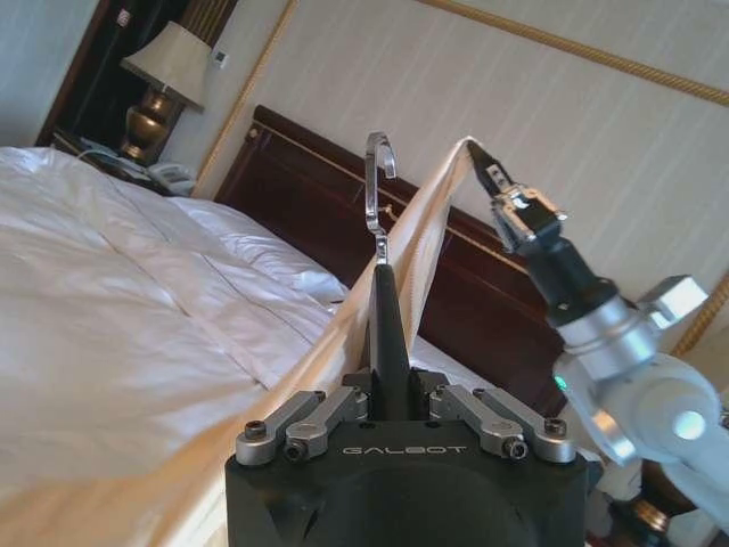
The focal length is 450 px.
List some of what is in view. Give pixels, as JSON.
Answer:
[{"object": "garment", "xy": [424, 234]}, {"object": "clothes hanger", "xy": [371, 194]}]

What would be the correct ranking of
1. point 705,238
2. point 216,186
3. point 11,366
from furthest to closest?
point 216,186
point 705,238
point 11,366

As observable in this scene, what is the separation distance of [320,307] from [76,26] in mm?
3062

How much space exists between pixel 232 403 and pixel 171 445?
0.552ft

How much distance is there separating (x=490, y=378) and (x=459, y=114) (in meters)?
1.128

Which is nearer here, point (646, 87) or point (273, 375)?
point (273, 375)

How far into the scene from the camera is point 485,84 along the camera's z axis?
1.923 metres

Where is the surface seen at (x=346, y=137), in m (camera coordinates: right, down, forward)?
(-0.100, -0.679, 2.158)

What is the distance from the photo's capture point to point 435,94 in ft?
6.579

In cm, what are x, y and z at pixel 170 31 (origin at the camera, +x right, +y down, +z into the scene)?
(-100.8, -126.1, 227.0)

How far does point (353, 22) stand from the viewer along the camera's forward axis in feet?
7.256

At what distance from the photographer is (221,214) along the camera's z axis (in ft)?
6.390

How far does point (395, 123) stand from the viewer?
2.065m

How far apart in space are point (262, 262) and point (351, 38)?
1259 millimetres

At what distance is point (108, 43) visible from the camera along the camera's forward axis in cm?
308.6

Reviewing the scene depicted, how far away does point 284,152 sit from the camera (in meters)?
2.235

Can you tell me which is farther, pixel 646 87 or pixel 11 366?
pixel 646 87

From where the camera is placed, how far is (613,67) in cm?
173.6
